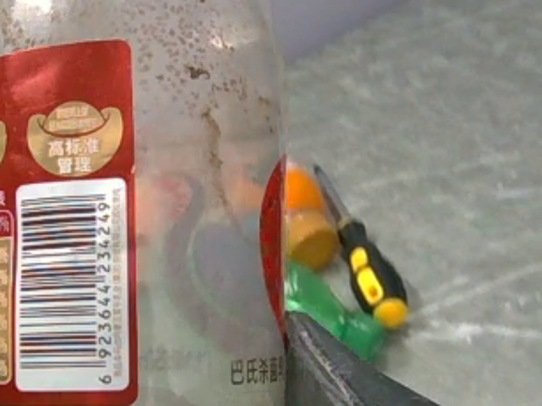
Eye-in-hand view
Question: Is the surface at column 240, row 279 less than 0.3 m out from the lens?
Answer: yep

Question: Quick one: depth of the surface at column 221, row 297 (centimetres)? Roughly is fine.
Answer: about 12 cm

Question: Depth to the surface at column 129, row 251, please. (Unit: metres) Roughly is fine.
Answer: about 0.11 m

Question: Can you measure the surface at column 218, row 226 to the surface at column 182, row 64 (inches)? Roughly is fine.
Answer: about 1 in

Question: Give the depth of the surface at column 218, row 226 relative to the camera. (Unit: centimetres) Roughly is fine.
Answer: about 12 cm

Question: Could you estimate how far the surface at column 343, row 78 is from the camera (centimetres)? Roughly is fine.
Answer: about 77 cm

